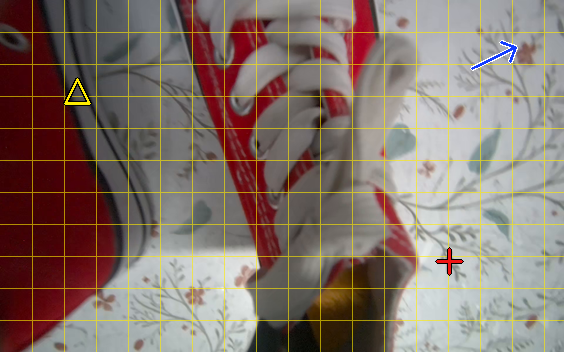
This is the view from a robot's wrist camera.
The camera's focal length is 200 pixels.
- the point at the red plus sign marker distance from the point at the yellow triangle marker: 9 inches.
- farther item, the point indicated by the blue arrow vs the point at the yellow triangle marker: The point indicated by the blue arrow.
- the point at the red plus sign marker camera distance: 5 inches.
